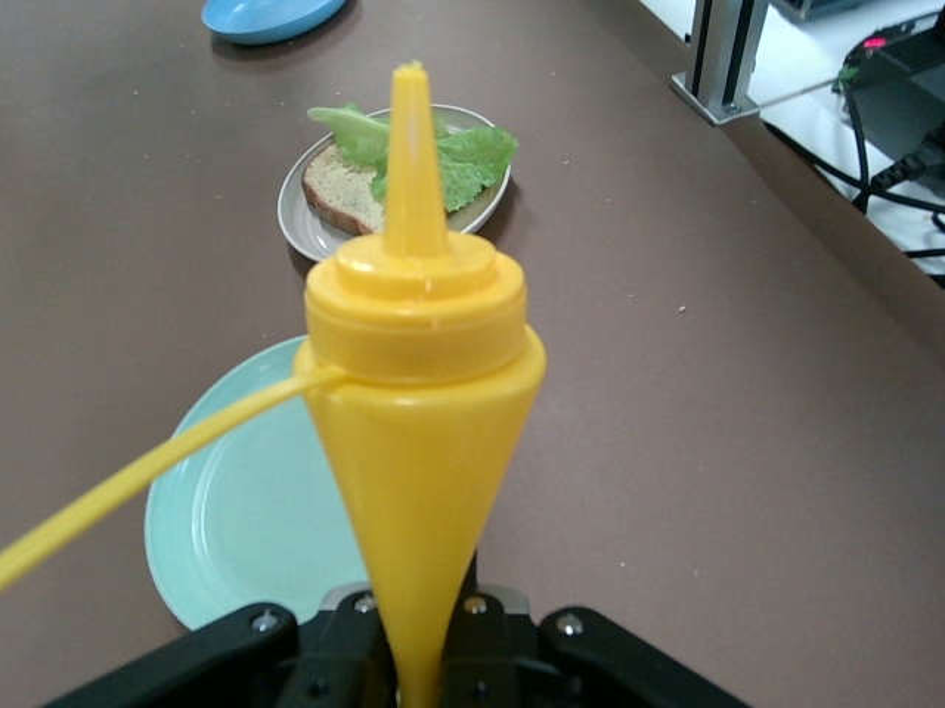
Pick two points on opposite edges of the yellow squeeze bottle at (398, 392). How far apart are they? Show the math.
True span ≈ 4.3 cm
Opposite edges: (314, 419), (541, 348)
Span in the image = sqrt((541 - 314)^2 + (419 - 348)^2) = 238 px
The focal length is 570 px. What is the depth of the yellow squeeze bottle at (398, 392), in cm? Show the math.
Depth = focal length * true span / span in the image = 570 * 4.3 / 238 = 10.3 cm
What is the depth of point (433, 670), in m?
0.112
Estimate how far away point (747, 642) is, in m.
0.269
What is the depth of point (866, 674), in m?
0.254
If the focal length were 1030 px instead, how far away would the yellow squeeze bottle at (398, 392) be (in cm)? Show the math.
Depth = focal length * true span / span in the image = 1030 * 4.3 / 238 = 18.6 cm
